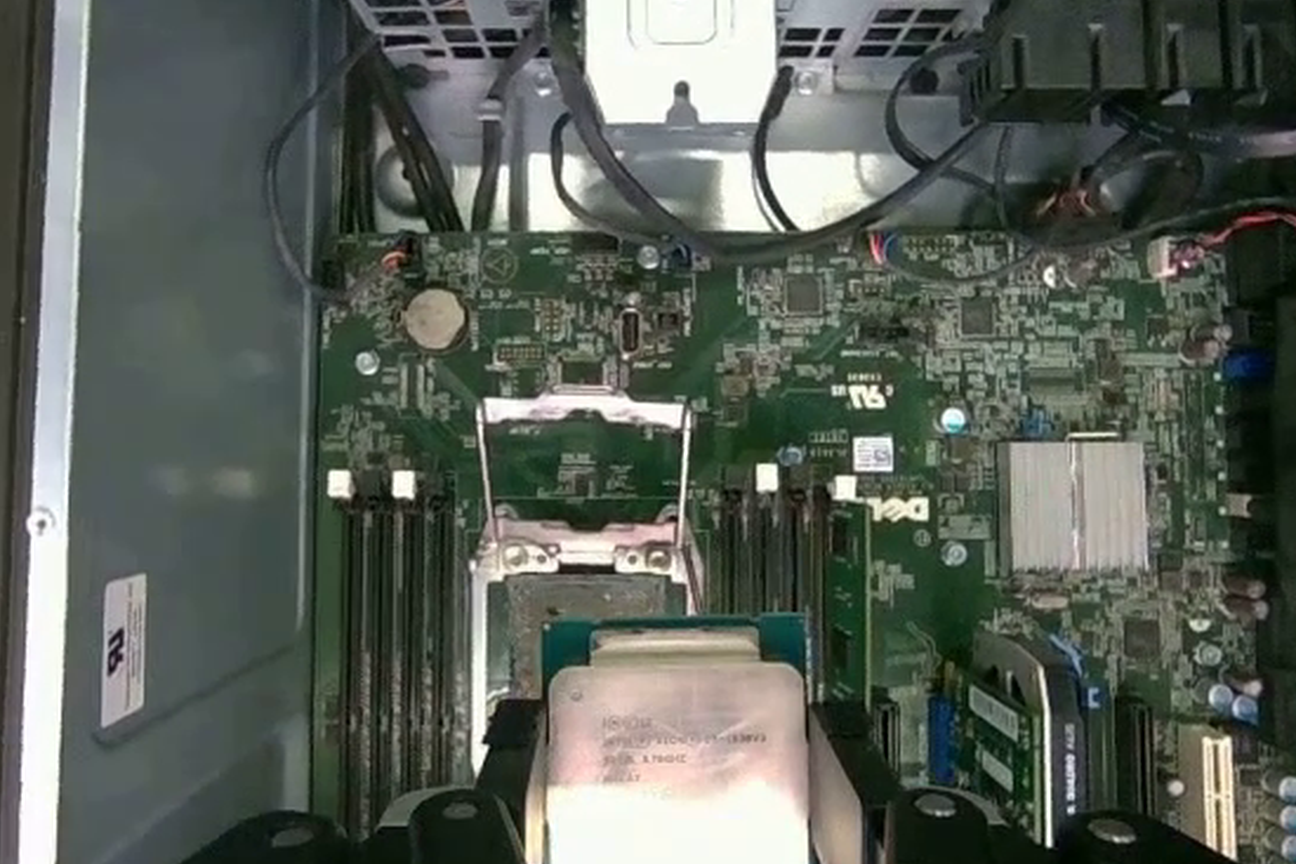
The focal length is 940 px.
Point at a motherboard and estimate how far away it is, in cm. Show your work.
Position in the image: (941, 455)
Endpoints: (318, 511), (1233, 563)
Apparent size = √((1233 − 318)² + (563 − 511)²) = 916 px
Physical size ≈ 30.2 cm
Distance from the camera = focal length × physical size ÷ apparent size = 940 × 30.2 ÷ 916 = 31.0 cm
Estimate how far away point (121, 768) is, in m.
0.200
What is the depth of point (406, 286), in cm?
31.6
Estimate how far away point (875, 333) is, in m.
0.310
